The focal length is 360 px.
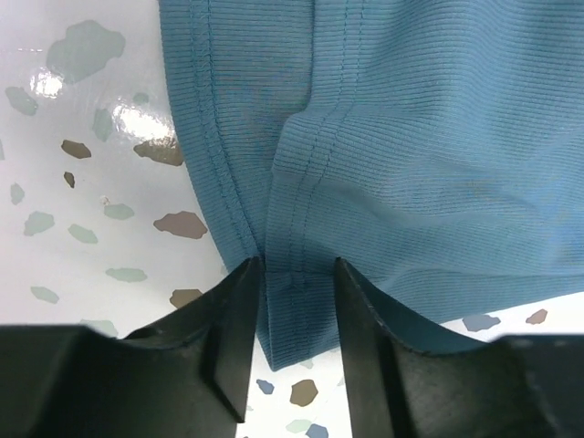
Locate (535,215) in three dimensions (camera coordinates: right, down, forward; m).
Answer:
(0.103, -0.004, 0.155)

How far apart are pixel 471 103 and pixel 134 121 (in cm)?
12.3

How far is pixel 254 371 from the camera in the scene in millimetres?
180

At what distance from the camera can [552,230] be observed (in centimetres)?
15.9

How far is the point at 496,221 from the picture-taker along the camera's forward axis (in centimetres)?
15.3

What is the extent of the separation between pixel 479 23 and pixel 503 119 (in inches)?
1.44

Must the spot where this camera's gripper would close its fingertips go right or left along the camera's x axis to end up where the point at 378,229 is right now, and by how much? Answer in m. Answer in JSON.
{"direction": "right", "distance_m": 0.034}

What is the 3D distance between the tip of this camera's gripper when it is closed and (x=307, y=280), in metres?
0.01

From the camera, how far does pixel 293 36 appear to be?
12.3 cm

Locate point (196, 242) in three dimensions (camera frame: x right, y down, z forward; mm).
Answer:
(-43, 7, 151)

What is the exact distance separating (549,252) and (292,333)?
12.3 centimetres

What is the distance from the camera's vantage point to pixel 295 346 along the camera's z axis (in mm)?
163

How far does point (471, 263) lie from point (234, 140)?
11.6cm

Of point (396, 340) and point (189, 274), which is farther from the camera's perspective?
point (189, 274)

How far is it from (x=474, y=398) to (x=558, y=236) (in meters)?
0.16

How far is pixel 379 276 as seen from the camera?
0.16 m

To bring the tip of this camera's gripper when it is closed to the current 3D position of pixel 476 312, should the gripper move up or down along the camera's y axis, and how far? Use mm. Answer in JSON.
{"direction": "down", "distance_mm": 24}

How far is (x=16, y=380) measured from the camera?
0.101ft

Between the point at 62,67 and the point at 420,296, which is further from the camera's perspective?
the point at 420,296

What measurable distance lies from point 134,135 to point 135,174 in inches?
0.59

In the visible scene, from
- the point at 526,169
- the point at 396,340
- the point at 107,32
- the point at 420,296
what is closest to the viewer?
the point at 396,340

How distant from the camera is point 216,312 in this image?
0.09 meters

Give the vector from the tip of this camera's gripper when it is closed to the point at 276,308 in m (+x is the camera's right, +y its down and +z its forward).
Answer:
(-0.009, 0.019, 0.007)

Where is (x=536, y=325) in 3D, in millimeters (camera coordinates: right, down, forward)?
(121, 52, 182)

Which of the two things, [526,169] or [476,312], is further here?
[476,312]

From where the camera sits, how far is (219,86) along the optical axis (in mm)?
128

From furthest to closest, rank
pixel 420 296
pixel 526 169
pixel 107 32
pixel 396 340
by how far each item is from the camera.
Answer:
1. pixel 420 296
2. pixel 526 169
3. pixel 107 32
4. pixel 396 340
